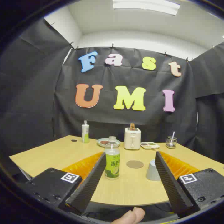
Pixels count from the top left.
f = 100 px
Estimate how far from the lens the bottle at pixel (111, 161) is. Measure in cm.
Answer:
31.8 cm
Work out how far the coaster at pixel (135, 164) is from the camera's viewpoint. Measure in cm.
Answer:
46.7 cm
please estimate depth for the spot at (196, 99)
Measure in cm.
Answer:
94.3 cm
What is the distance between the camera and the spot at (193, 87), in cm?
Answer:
96.3 cm
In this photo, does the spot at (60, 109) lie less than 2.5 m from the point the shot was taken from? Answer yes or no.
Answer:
yes
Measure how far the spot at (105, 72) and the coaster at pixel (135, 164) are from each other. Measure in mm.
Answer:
1102 mm
